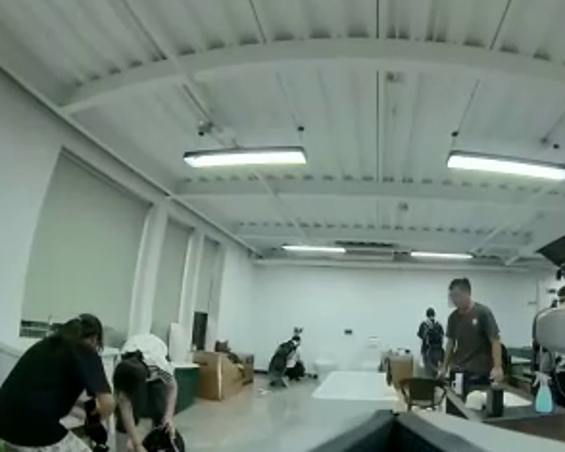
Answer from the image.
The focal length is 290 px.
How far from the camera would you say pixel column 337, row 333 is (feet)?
16.0

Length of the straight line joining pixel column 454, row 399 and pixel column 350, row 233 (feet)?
11.7

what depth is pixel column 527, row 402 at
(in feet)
3.1

